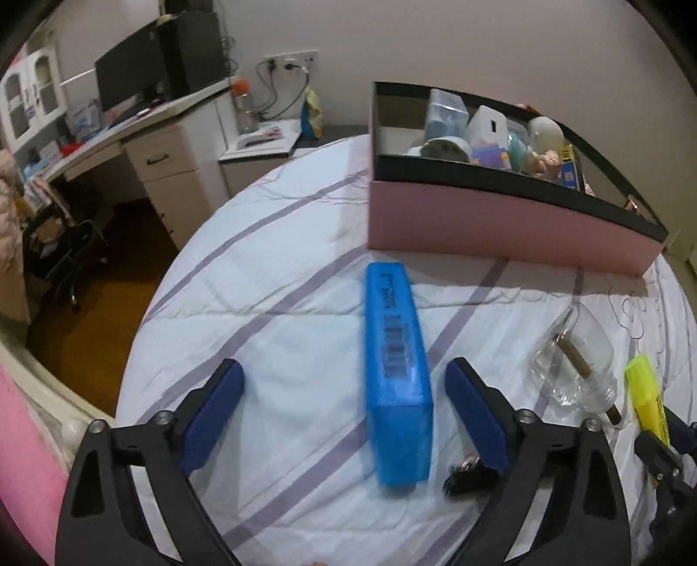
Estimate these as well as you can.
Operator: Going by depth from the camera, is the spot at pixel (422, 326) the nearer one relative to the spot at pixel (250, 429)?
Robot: no
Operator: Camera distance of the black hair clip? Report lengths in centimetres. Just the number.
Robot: 7.4
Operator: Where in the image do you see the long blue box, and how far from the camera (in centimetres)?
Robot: (397, 370), 8.8 cm
